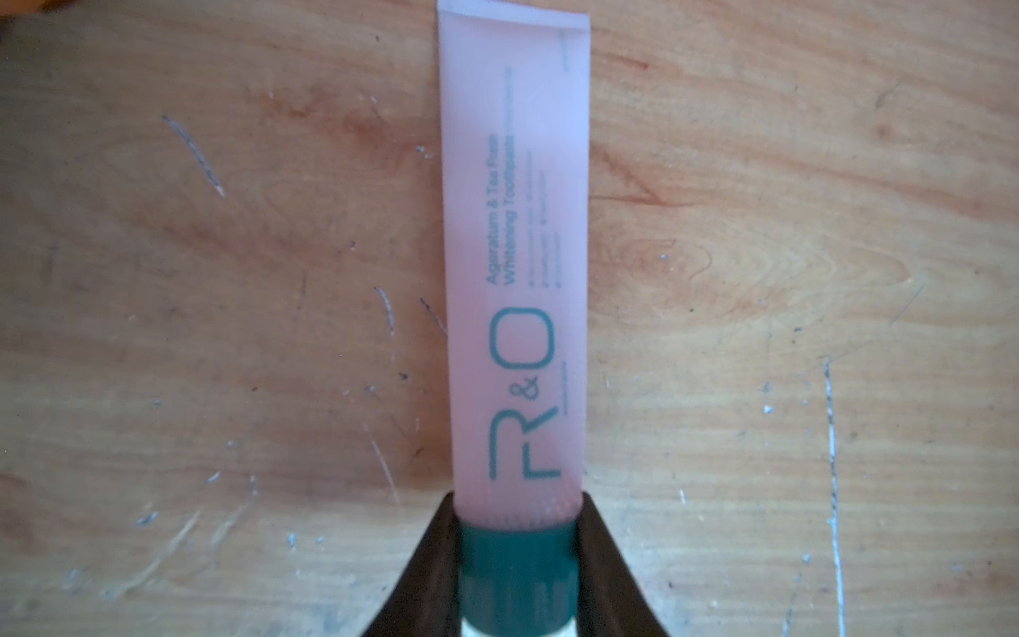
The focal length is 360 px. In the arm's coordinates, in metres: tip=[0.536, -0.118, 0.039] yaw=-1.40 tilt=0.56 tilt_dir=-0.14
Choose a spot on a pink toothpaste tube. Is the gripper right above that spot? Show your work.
Pink toothpaste tube: pixel (512, 248)
Where the gripper would land: (512, 512)
Error right in the image ≈ -0.001 m
Error up in the image ≈ 0.065 m
Image right, in the arm's axes = (cos(yaw), sin(yaw)) = (cos(-1.40), sin(-1.40)) = (0.170, -0.985)
Image up, in the arm's axes = (-sin(yaw), cos(yaw)) = (0.985, 0.170)
Move = error right × image right + error up × image up = -0.001 × (0.170, -0.985) + 0.065 × (0.985, 0.170) = (0.064, 0.012) m
New position = tip + move = (0.536, -0.118) + (0.064, 0.012) = (0.600, -0.106) m
Distance to move = √(0.064² + 0.012²) = 0.065 m
Lined up (within 0.02 m)? 0.065 ≥ 0.02, so no
